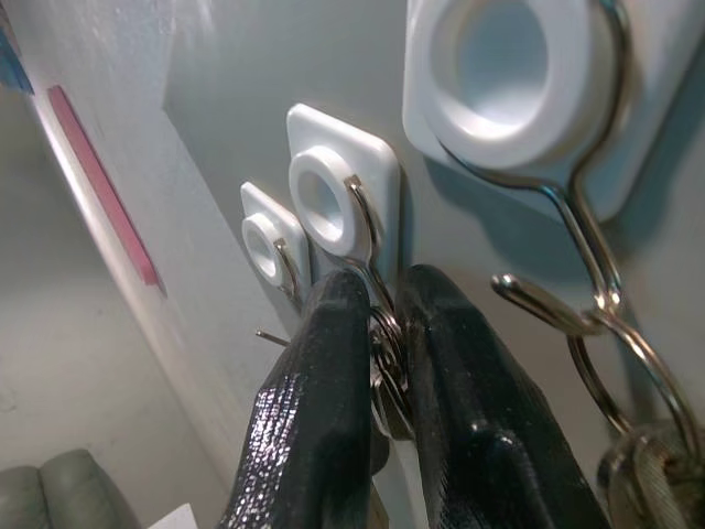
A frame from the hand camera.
Q1. Estimate how far from the lens the spot at <57, 90> is. Use cm. Tell me briefly.
A1. 50.8 centimetres from the camera.

Q2. I'd like to know the distance between the spot at <413, 92> and the spot at <346, 228>. Use cm. Tell me briefly.
A2. They're about 4.3 centimetres apart.

Q3. Ranking the spot at <340, 103> and the spot at <154, 151> by distance from the camera, which comes out farther? Tell me briefly.
A3. Probably the spot at <154, 151>.

Q4. Which of the spot at <229, 218> and the spot at <334, 157> is at the front, depth-wise? Tell me briefly.
A4. The spot at <334, 157> is closer.

